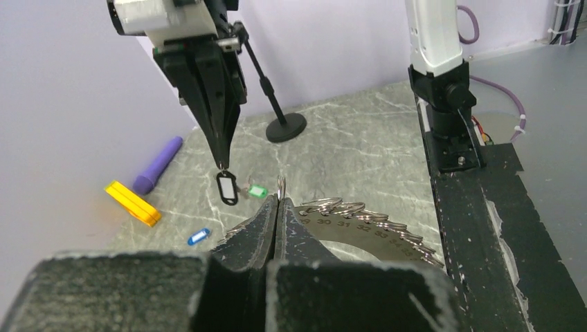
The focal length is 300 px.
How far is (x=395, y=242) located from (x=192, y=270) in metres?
0.168

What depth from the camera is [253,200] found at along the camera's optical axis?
61.8 cm

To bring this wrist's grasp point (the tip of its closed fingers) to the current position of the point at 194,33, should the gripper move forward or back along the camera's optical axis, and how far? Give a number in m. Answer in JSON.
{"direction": "forward", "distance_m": 0.110}

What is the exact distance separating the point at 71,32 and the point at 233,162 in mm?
478

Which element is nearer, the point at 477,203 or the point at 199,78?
the point at 199,78

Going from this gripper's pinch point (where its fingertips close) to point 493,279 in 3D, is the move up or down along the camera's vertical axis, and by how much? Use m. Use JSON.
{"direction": "down", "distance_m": 0.116}

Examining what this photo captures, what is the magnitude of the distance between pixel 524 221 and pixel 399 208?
15.9 cm

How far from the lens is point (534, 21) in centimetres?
64.9

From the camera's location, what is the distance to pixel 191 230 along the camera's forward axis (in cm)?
62.1

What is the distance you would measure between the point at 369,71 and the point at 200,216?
56.2 centimetres

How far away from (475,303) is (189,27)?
0.415 meters

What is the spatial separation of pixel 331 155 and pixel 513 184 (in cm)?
31.8

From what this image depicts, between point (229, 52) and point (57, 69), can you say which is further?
point (57, 69)

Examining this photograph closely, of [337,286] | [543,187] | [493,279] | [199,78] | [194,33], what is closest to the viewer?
[337,286]

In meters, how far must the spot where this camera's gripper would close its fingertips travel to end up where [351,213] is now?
0.048

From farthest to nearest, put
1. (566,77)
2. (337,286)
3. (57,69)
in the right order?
(57,69) > (566,77) > (337,286)

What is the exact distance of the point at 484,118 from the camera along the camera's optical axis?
1.797 ft

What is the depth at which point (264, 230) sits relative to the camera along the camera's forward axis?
0.321 ft

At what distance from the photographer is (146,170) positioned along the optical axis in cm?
81.4

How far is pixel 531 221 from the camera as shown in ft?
1.247

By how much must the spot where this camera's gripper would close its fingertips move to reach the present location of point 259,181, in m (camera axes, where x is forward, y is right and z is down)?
(0.511, -0.066, 0.013)

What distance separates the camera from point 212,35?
26.8 centimetres

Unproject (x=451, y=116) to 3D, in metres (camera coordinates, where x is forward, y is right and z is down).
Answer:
(0.491, 0.263, -0.085)

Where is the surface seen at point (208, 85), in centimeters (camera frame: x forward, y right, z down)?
(28.8, -8.1, -8.0)

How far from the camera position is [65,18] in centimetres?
67.7

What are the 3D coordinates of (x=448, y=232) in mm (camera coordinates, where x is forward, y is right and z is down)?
(415, 217, 91)

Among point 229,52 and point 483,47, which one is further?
point 483,47
